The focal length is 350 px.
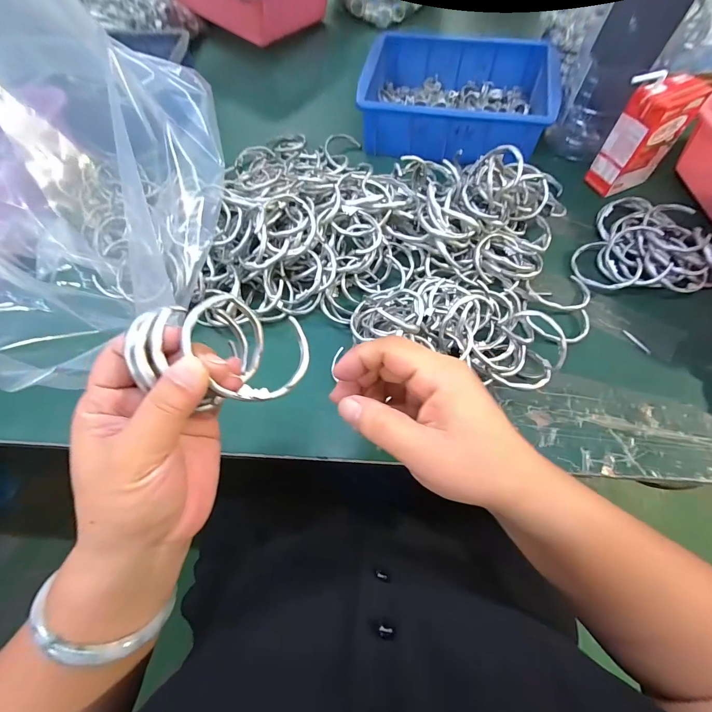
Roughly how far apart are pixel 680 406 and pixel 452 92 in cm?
49.9

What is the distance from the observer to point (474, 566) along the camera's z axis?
0.341 metres

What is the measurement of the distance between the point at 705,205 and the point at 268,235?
49.9cm

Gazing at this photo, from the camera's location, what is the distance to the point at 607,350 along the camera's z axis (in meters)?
0.350

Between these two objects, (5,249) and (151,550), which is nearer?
(151,550)

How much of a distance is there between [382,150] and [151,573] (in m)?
0.515

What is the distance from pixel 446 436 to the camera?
0.176m

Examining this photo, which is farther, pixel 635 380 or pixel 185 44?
pixel 185 44

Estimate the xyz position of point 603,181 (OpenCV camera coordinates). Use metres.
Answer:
(0.300, -0.212, 0.428)

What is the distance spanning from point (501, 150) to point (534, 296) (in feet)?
0.489

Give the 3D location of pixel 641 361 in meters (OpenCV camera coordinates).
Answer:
(0.278, 0.005, 0.343)

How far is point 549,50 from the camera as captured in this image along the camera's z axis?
458 millimetres

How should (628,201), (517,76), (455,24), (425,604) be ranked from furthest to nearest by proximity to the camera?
(455,24)
(517,76)
(628,201)
(425,604)

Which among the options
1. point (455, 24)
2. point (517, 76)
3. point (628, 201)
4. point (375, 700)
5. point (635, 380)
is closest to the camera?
point (375, 700)

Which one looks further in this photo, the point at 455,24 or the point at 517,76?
the point at 455,24

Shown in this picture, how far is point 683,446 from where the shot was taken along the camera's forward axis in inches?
12.20

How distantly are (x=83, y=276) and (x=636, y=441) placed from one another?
22.10 inches

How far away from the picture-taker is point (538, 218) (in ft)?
1.341

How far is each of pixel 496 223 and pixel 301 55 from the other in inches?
20.82

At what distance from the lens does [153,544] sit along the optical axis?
0.567 ft

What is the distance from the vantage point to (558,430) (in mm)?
321

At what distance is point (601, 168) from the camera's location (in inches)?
16.78

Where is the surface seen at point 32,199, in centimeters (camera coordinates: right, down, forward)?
(-35.4, -17.2, 38.7)
